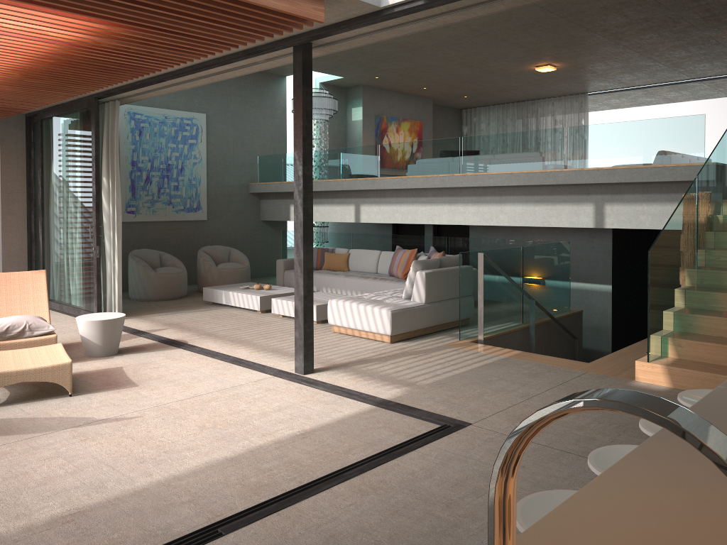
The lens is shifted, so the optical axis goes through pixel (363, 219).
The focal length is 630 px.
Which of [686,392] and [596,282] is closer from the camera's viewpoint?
[686,392]

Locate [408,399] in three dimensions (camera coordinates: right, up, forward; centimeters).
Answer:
(35, -139, 484)

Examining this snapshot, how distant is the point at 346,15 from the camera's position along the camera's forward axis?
4.77 metres

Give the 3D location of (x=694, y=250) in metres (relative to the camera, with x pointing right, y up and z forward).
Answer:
(3.24, -0.30, 6.14)

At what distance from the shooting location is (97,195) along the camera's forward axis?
8116 mm

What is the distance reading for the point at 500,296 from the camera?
756cm

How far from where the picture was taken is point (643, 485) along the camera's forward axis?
1343 mm

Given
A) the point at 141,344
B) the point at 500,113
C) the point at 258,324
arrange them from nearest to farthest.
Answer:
the point at 141,344 < the point at 258,324 < the point at 500,113

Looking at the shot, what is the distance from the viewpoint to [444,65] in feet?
41.2

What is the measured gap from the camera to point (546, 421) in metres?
0.57

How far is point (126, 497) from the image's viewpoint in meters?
3.28

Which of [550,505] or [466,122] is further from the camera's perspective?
[466,122]

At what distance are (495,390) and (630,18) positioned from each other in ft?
22.4

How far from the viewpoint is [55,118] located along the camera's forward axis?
9016 millimetres

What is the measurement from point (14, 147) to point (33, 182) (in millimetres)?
602

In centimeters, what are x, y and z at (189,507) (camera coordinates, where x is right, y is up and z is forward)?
(-88, -145, 316)

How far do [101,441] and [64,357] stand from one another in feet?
4.42

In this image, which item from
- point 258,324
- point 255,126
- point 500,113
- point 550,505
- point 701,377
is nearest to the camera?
point 550,505

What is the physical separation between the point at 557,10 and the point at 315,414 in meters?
7.01

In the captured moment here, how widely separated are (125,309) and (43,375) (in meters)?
4.33

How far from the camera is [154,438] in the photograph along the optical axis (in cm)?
411

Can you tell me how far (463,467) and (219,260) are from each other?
8.23 m

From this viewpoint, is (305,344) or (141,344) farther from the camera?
(141,344)
